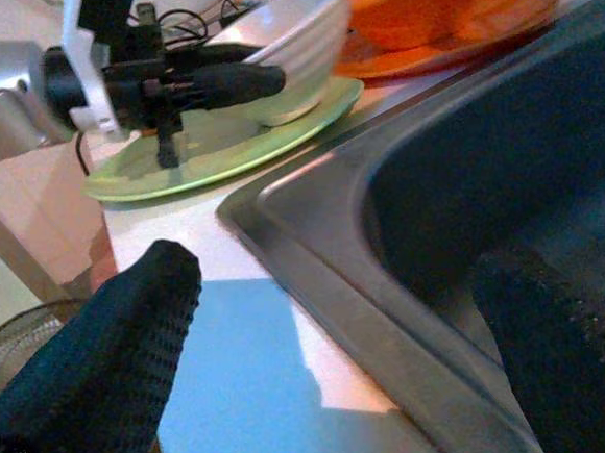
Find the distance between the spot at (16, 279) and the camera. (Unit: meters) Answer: Somewhere near 0.883 meters.
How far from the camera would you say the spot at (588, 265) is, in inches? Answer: 13.8 inches, roughly.
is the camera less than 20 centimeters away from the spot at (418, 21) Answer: no
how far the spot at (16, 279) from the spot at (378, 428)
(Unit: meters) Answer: I get 0.987 meters.
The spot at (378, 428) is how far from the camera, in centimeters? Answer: The spot at (378, 428) sits about 11.7 centimeters away.
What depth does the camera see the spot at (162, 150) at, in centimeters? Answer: It's about 27.3 centimeters away.
